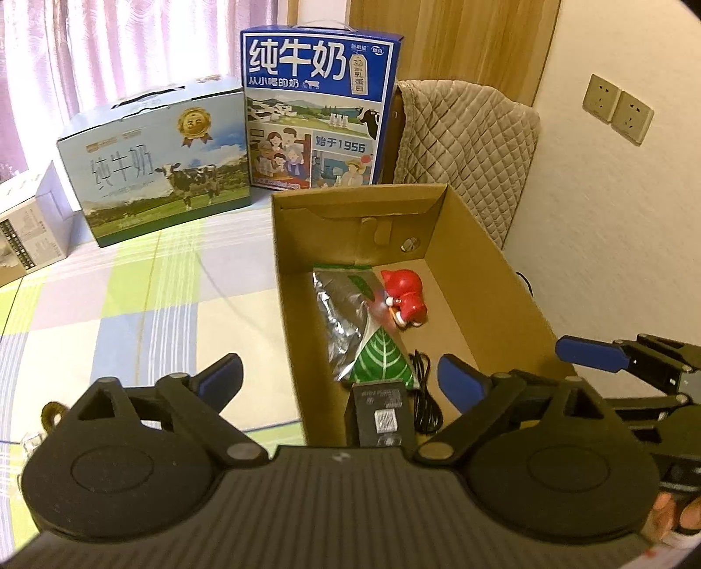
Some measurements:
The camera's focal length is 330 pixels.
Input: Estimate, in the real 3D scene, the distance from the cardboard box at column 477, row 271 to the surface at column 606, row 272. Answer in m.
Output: 0.49
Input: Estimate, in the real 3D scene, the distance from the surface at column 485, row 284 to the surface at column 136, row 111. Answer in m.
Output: 0.47
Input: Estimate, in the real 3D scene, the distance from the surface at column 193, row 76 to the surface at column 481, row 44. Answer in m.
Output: 1.07
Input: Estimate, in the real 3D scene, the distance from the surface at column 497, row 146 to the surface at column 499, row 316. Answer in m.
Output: 0.50
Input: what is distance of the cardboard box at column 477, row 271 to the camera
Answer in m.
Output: 0.34
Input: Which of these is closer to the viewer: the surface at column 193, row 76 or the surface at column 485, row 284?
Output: surface at column 485, row 284
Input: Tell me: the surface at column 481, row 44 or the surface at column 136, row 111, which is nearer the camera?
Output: surface at column 136, row 111
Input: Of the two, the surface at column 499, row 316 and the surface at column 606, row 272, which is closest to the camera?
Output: surface at column 499, row 316
